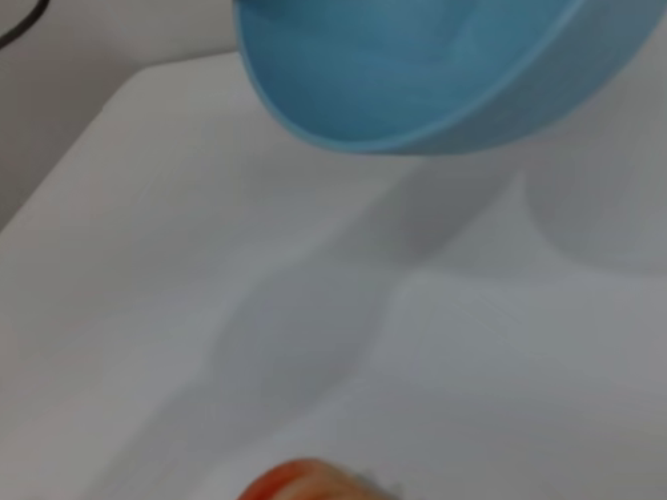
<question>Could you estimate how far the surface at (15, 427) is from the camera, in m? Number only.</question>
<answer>0.463</answer>
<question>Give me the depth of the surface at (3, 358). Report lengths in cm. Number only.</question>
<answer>52.7</answer>
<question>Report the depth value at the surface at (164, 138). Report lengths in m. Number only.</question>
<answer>0.606</answer>
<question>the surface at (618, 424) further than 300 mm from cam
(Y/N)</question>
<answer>N</answer>
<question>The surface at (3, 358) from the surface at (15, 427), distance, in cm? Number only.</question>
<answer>7.8</answer>
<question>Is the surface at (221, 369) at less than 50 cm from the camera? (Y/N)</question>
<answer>Y</answer>
